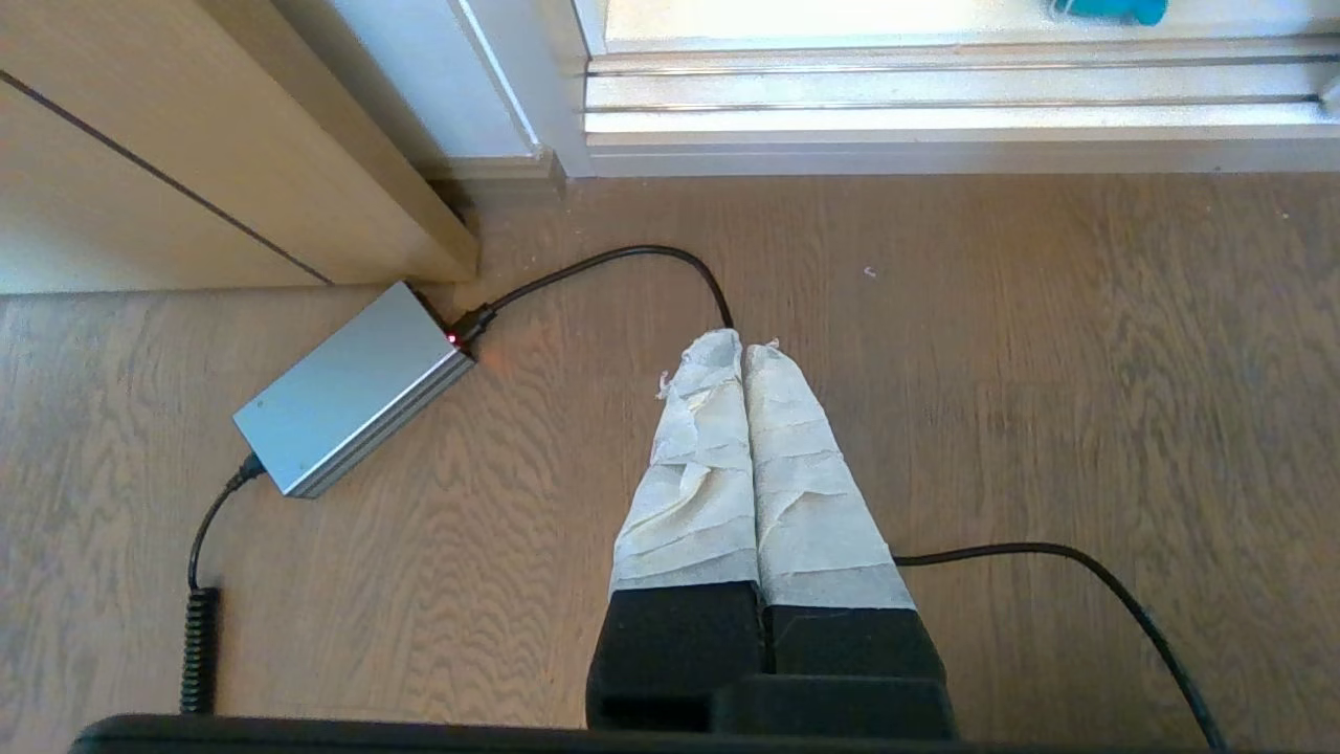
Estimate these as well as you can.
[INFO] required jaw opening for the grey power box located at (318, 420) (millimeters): 114
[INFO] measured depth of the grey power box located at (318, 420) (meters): 0.669
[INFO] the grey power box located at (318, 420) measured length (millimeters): 217
